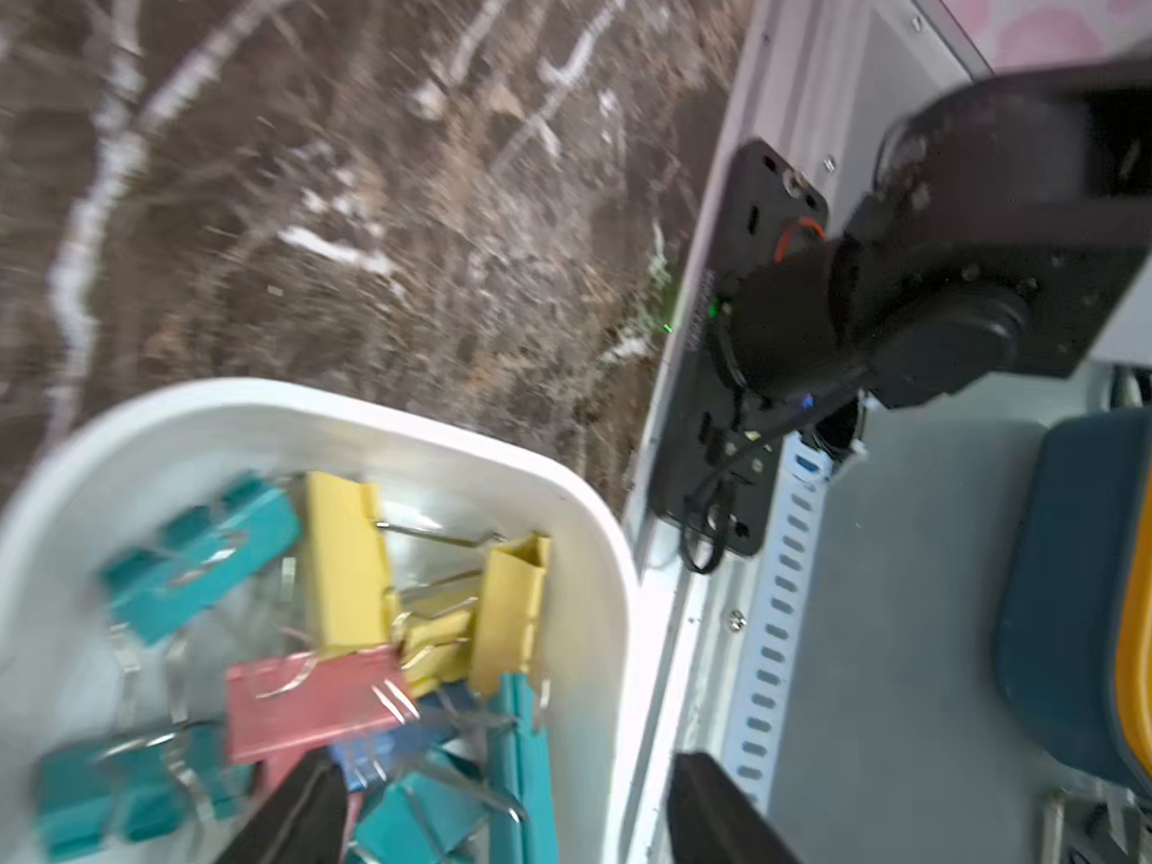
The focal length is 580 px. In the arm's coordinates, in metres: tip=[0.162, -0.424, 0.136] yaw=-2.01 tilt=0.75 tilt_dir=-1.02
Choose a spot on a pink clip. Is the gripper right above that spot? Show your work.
Pink clip: at (349, 698)
Spot straight below the gripper: (370, 672)
Gap right in the picture ≈ -0.006 m
Gap up in the picture ≈ -0.006 m
Picture right, in the arm's axes = (cos(yaw), sin(yaw)) = (cos(-2.01), sin(-2.01)) = (-0.425, -0.905)
Picture up, in the arm's axes = (-sin(yaw), cos(yaw)) = (0.905, -0.425)
Move = gap right × picture right + gap up × picture up = -0.006 × (-0.425, -0.905) + (-0.006) × (0.905, -0.425) = (-0.003, 0.008) m
Goal = tip + move = (0.162, -0.424) + (-0.003, 0.008) = (0.159, -0.416) m
Distance to move = √((-0.003)² + 0.008²) = 0.009 m
Lined up (within 0.02 m)? 0.009 < 0.02, so yes
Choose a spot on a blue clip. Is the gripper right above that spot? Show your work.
Blue clip: at (85, 781)
Spot straight below the gripper: (370, 672)
Gap right in the picture ≈ -0.072 m
Gap up in the picture ≈ -0.022 m
Picture right, in the arm's axes = (cos(yaw), sin(yaw)) = (cos(-2.01), sin(-2.01)) = (-0.425, -0.905)
Picture up, in the arm's axes = (-sin(yaw), cos(yaw)) = (0.905, -0.425)
Move = gap right × picture right + gap up × picture up = -0.072 × (-0.425, -0.905) + (-0.022) × (0.905, -0.425) = (0.011, 0.075) m
Goal = tip + move = (0.162, -0.424) + (0.011, 0.075) = (0.173, -0.349) m
Distance to move = √(0.011² + 0.075²) = 0.076 m
Lined up (within 0.02 m)? 0.076 ≥ 0.02, so no
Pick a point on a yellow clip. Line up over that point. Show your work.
Yellow clip: at (517, 565)
Spot straight below the gripper: (370, 672)
Gap right in the picture ≈ 0.047 m
Gap up in the picture ≈ 0.029 m
Picture right, in the arm's axes = (cos(yaw), sin(yaw)) = (cos(-2.01), sin(-2.01)) = (-0.425, -0.905)
Picture up, in the arm's axes = (-sin(yaw), cos(yaw)) = (0.905, -0.425)
Move = gap right × picture right + gap up × picture up = 0.047 × (-0.425, -0.905) + 0.029 × (0.905, -0.425) = (0.006, -0.055) m
Goal = tip + move = (0.162, -0.424) + (0.006, -0.055) = (0.168, -0.479) m
Distance to move = √(0.006² + (-0.055)²) = 0.055 m
Lined up before moving (within 0.02 m)? 0.055 ≥ 0.02, so no
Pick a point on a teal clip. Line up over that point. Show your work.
Teal clip: at (223, 539)
Spot straight below the gripper: (370, 672)
Gap right in the picture ≈ -0.041 m
Gap up in the picture ≈ 0.038 m
Picture right, in the arm's axes = (cos(yaw), sin(yaw)) = (cos(-2.01), sin(-2.01)) = (-0.425, -0.905)
Picture up, in the arm's axes = (-sin(yaw), cos(yaw)) = (0.905, -0.425)
Move = gap right × picture right + gap up × picture up = -0.041 × (-0.425, -0.905) + 0.038 × (0.905, -0.425) = (0.052, 0.021) m
Goal = tip + move = (0.162, -0.424) + (0.052, 0.021) = (0.214, -0.403) m
Distance to move = √(0.052² + 0.021²) = 0.056 m
Lined up before moving (within 0.02 m)? 0.056 ≥ 0.02, so no
